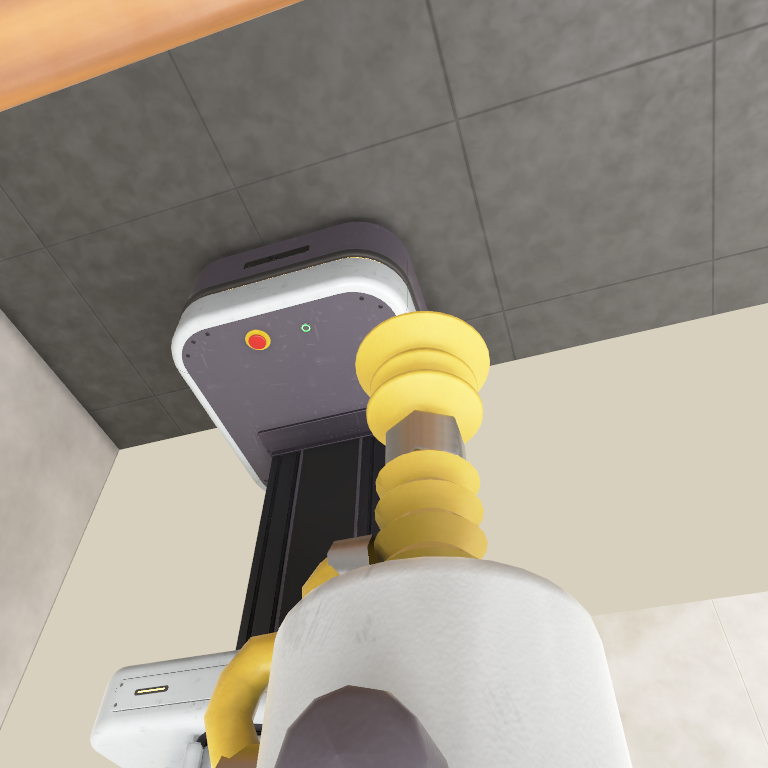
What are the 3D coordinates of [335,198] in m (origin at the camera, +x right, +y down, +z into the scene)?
(-0.097, -0.372, 1.341)

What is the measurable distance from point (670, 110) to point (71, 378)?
57.64 inches

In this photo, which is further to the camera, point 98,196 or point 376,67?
point 98,196

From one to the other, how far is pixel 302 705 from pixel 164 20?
390mm

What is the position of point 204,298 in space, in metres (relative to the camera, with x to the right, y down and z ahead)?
(-0.346, -0.165, 1.289)

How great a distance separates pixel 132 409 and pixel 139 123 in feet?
2.518

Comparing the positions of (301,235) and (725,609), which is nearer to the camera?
(301,235)

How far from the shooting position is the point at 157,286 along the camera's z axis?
1.487 m

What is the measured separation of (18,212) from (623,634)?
2198 mm

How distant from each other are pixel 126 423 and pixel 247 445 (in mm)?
501

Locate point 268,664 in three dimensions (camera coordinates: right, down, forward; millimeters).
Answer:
(-15, 36, 87)

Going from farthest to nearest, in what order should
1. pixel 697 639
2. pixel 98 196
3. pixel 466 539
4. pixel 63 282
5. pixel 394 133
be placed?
1. pixel 697 639
2. pixel 63 282
3. pixel 98 196
4. pixel 394 133
5. pixel 466 539

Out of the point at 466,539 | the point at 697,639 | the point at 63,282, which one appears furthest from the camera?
the point at 697,639

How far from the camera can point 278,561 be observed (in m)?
1.235

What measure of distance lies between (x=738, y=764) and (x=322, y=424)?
1.628 meters

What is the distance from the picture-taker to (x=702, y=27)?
1.125m

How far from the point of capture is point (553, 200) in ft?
4.381

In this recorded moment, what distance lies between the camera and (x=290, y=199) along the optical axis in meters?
1.344

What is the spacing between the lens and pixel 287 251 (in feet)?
4.332

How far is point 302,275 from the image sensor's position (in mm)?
1233

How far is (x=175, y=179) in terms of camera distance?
4.329 feet

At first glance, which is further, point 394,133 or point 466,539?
point 394,133

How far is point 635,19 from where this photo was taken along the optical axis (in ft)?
3.669
